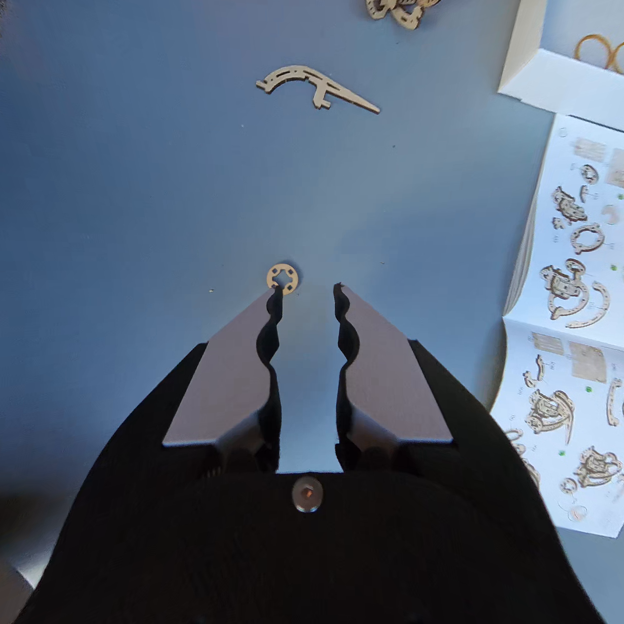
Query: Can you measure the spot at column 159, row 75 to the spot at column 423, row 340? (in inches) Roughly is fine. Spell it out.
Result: Ten inches
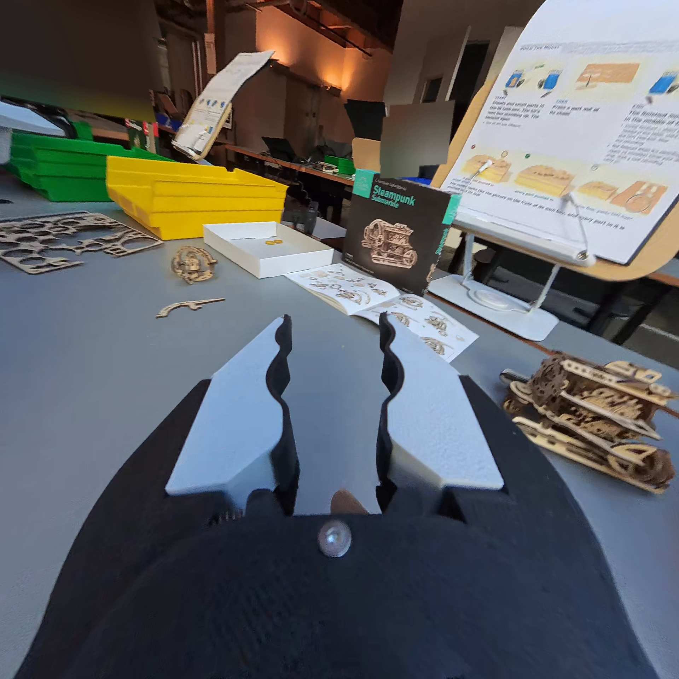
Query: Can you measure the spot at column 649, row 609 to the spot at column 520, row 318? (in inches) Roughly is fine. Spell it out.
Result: Sixteen inches
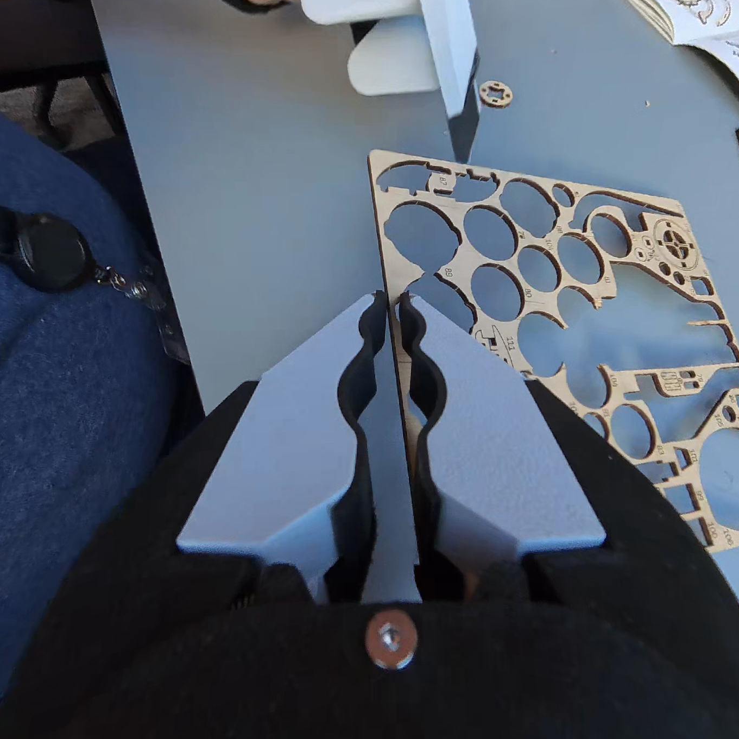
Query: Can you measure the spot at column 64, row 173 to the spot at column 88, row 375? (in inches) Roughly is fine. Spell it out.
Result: Four inches
